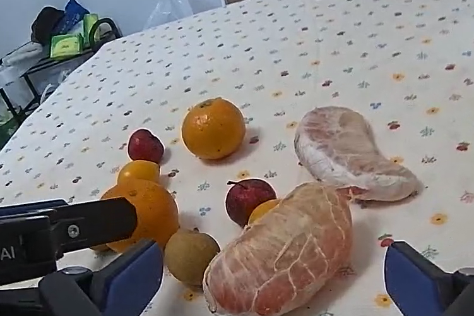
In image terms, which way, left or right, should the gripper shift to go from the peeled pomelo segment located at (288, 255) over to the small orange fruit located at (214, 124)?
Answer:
left
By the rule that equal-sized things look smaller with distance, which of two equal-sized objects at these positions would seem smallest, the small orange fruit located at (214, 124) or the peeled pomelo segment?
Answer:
the small orange fruit
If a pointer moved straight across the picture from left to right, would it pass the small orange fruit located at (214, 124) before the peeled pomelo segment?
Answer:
yes
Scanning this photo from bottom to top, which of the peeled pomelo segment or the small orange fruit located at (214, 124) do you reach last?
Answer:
the small orange fruit
